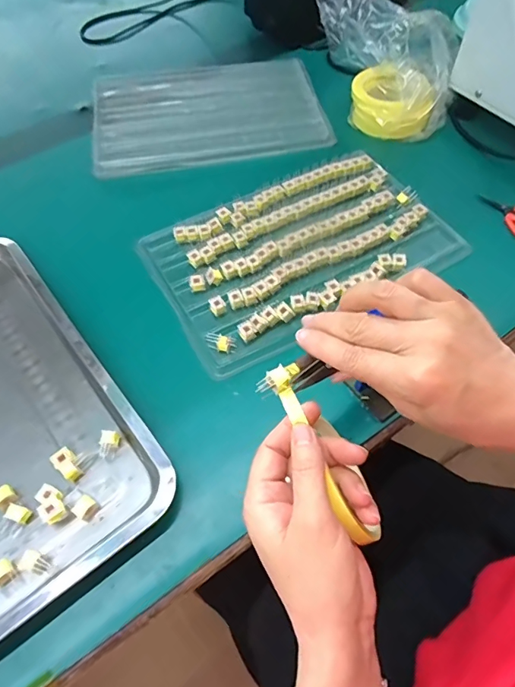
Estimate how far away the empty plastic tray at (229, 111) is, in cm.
66.1
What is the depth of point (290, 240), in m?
0.507
